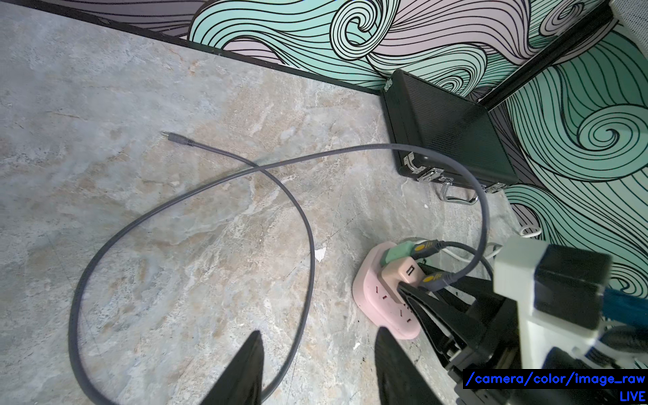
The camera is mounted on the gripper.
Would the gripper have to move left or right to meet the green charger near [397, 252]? Right
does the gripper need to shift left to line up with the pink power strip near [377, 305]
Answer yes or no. No
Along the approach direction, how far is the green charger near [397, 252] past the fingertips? 0.167 m
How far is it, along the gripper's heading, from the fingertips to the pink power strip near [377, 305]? 0.134 m
